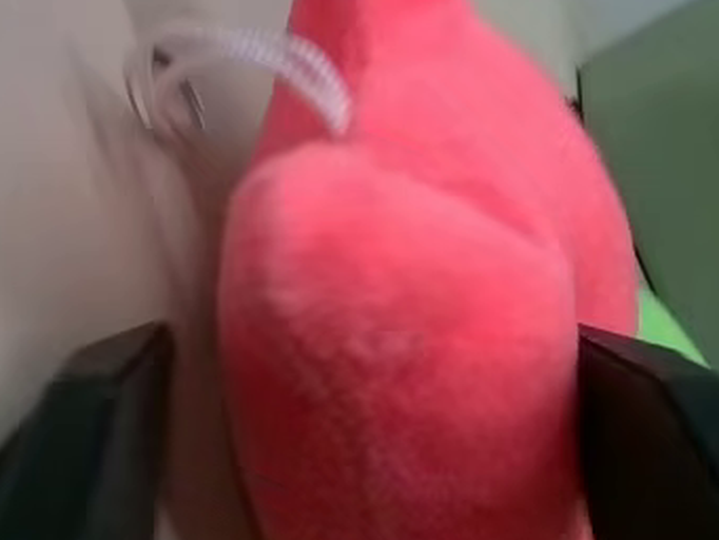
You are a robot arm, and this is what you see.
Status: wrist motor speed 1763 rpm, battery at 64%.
How much further from the lens than the point at (325,346) is the point at (604,216) (centimetres)? Round it. Tell me briefly.
by 5 cm

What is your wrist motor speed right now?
My wrist motor speed is 1763 rpm.

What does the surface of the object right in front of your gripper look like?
Soft and fuzzy

Report the depth difference of the point at (135,157) with respect to the toy at (416,384). In centimetres, please. Round it. Answer in a sentence.
Depth difference is 3 cm.

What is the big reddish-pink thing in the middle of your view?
A plush toy

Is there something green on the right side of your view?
Yes, there is.

